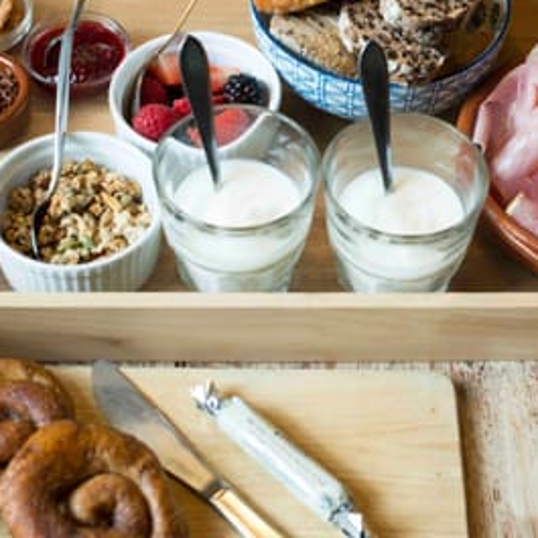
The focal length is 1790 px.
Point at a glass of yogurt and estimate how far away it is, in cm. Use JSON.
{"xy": [242, 199], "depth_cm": 91.4}
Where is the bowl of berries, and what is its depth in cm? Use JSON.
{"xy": [169, 92], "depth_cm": 99.9}
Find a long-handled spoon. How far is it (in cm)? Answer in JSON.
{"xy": [68, 80], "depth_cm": 95.9}
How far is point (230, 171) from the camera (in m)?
0.928
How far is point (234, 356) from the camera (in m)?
0.910
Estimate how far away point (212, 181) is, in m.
0.920
